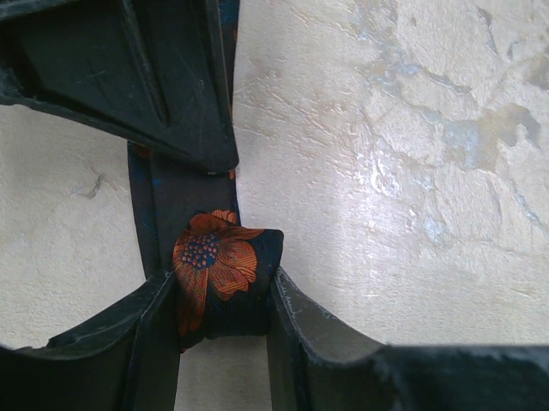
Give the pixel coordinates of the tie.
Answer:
(224, 282)

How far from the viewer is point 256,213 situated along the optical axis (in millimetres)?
163

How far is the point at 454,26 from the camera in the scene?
0.628ft

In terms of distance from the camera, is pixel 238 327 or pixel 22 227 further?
pixel 22 227

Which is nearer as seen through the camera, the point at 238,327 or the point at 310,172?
the point at 238,327

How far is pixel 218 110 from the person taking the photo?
13.5 centimetres

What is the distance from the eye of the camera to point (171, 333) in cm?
11.0

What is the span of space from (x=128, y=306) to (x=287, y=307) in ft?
0.134

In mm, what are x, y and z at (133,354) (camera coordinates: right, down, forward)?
(-28, 30, 72)

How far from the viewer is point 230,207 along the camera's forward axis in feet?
0.519

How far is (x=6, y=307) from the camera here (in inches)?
5.70

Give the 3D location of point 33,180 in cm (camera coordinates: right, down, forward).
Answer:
(-10.7, -1.1, 15.6)

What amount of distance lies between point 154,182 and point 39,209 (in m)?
0.052

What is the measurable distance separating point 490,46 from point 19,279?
24.5 centimetres

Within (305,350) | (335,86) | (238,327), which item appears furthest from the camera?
(335,86)

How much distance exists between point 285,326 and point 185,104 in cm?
8.4

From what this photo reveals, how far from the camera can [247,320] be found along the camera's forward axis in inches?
4.72

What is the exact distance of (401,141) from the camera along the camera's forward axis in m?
0.176
